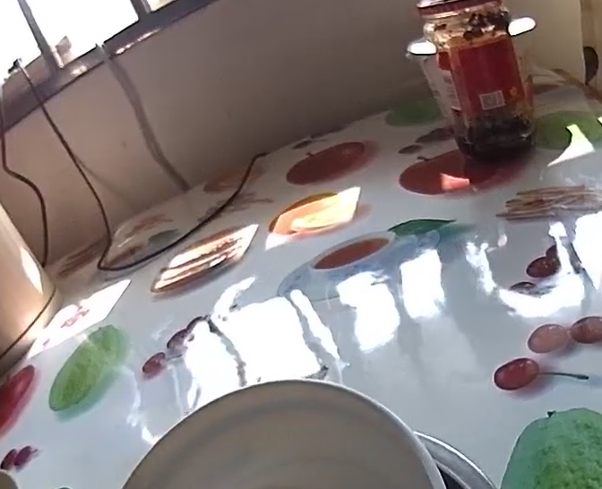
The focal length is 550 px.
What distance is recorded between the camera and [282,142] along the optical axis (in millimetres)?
685

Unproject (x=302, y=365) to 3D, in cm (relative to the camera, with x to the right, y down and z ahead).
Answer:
(0.0, 6.5, 29.4)

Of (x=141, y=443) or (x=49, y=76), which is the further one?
(x=49, y=76)

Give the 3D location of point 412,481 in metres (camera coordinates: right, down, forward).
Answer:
(0.027, 0.059, 0.126)

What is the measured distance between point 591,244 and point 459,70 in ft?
0.57

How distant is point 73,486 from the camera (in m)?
0.30

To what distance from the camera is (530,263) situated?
0.28 meters

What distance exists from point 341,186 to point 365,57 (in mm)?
231

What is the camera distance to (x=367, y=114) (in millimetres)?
656

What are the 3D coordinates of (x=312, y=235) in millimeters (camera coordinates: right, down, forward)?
(8, -7, 422)

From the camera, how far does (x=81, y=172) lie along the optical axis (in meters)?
0.72

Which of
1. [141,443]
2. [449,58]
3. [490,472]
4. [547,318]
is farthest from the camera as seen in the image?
[449,58]

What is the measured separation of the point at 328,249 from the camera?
0.39m

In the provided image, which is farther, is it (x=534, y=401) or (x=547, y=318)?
(x=547, y=318)

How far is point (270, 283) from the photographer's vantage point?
1.266 feet

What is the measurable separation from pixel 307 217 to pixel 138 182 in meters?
0.36

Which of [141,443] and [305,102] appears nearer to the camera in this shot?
[141,443]

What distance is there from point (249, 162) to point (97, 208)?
228 mm

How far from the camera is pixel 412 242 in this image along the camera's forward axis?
35.2 cm

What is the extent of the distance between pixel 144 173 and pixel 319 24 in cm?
28.7

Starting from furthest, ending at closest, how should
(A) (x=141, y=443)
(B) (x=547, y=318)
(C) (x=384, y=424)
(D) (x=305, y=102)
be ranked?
1. (D) (x=305, y=102)
2. (A) (x=141, y=443)
3. (B) (x=547, y=318)
4. (C) (x=384, y=424)

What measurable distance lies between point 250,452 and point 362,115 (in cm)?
55.0

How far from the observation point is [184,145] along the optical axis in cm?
70.0
